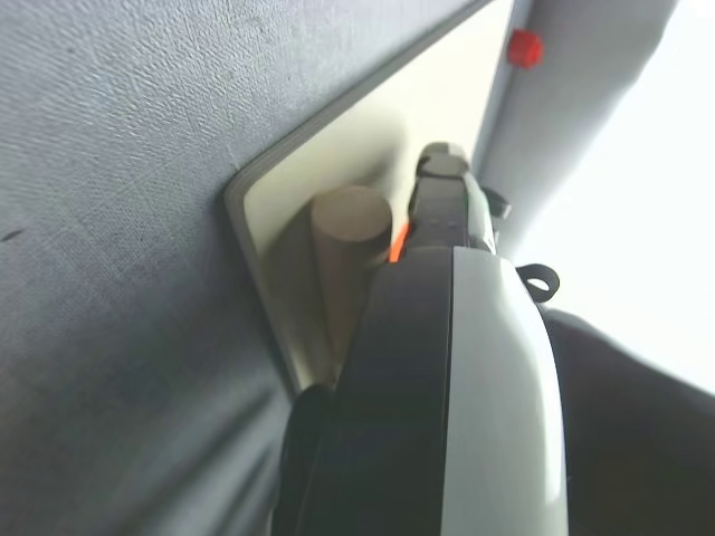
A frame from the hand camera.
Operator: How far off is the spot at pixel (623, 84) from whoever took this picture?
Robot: 11 in
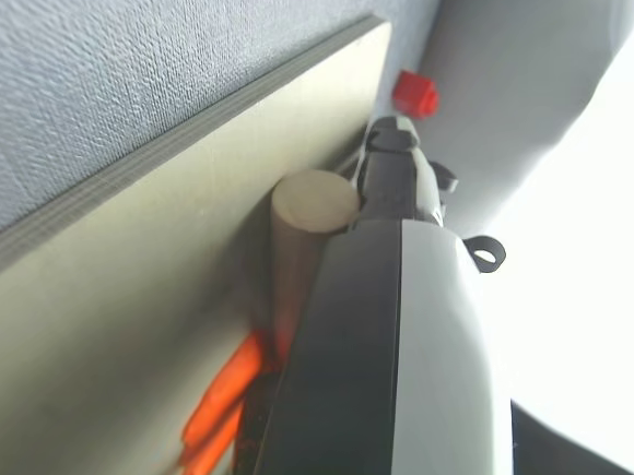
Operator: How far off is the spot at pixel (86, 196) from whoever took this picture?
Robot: 2 in
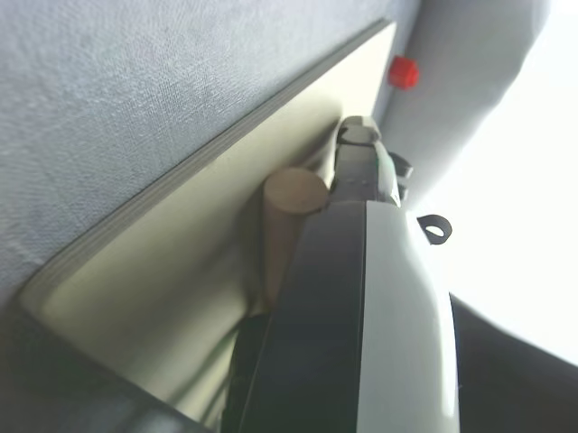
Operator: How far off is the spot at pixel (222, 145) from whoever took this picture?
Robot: 4 in
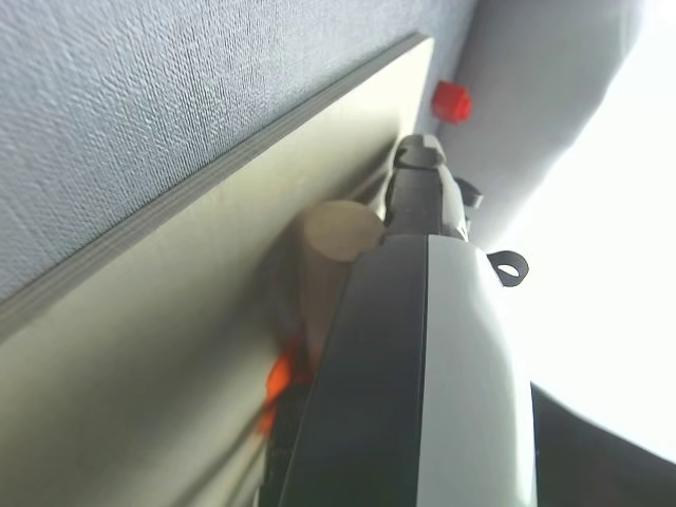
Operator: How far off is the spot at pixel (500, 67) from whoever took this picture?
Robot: 8 in
